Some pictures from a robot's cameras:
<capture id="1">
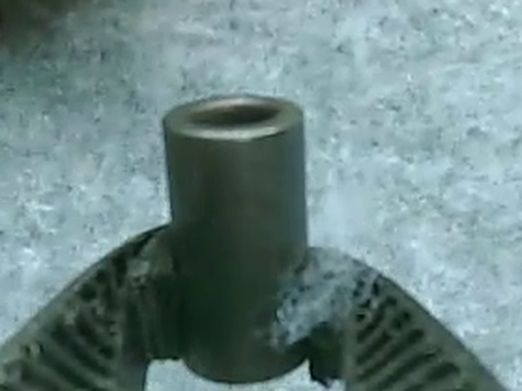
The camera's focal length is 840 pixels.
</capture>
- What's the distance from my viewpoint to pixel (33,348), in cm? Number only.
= 9.9
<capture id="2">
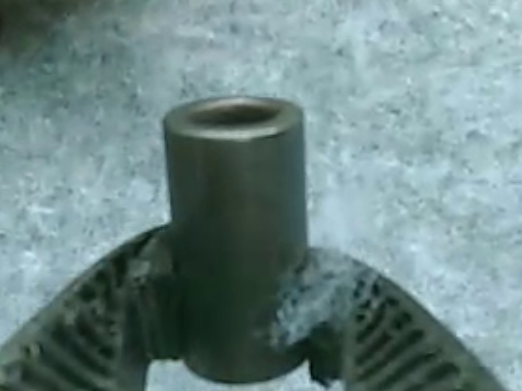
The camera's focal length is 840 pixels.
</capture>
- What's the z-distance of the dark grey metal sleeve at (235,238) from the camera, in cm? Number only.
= 11.0
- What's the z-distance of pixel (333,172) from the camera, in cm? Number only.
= 17.7
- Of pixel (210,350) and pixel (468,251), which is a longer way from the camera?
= pixel (468,251)
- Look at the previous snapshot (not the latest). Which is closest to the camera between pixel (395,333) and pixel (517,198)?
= pixel (395,333)
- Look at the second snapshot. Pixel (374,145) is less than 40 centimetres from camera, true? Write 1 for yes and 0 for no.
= 1
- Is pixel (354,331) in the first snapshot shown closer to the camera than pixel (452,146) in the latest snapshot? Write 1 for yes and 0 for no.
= 1
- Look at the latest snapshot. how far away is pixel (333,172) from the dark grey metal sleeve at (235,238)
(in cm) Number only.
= 7.0
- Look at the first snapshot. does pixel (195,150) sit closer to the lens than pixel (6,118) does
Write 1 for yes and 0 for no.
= 1
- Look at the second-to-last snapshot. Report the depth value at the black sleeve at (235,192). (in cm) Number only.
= 10.8
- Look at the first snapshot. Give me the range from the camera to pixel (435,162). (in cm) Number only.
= 17.3
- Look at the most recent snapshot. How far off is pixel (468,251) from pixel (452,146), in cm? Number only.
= 2.2
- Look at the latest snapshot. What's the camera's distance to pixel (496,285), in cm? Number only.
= 16.8
